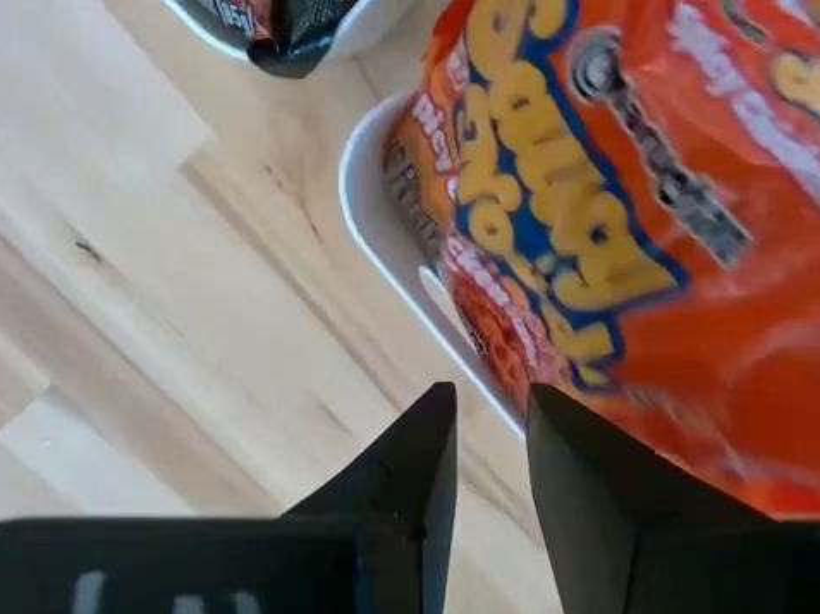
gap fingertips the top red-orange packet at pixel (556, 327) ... 2cm
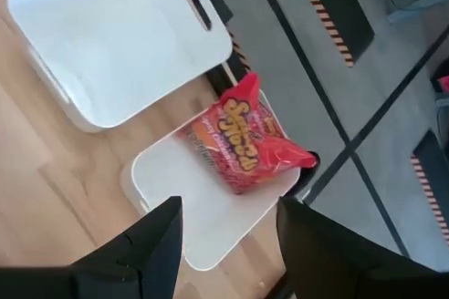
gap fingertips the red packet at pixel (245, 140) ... 24cm
